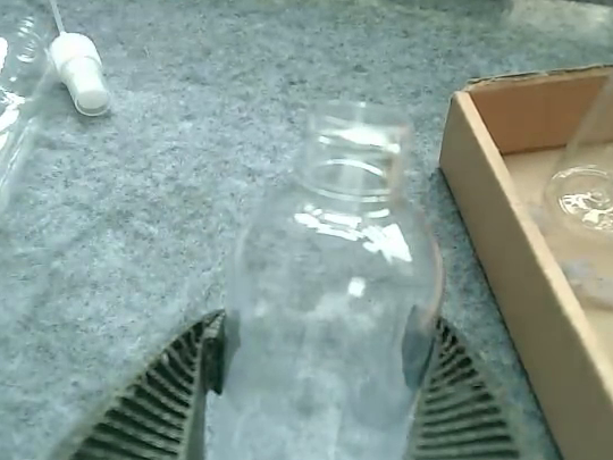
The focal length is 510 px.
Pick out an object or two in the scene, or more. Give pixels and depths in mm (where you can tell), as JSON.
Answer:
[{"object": "clear bottle", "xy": [325, 279]}, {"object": "box", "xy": [515, 262], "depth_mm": 169}]

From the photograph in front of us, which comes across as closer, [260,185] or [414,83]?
[260,185]

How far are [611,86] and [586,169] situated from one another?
0.036 meters

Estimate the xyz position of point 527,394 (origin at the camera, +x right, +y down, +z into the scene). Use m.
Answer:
(0.074, 0.055, 0.174)

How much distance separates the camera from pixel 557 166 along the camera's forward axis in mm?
226

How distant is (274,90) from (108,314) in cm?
13.7

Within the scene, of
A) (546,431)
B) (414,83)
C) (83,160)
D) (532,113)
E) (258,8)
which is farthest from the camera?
(258,8)

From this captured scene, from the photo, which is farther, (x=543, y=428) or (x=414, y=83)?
(x=414, y=83)

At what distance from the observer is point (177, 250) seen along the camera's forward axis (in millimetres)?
209

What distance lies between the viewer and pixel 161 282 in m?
0.200

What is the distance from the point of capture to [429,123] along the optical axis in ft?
0.809

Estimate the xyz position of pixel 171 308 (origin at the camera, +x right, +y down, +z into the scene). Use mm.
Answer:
(-51, 30, 194)

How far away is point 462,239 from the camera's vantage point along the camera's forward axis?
0.209 meters

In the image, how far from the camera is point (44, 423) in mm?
172

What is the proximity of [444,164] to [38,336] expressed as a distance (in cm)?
17.5

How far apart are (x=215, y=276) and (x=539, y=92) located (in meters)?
0.149

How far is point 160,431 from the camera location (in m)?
0.088

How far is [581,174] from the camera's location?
0.223 meters
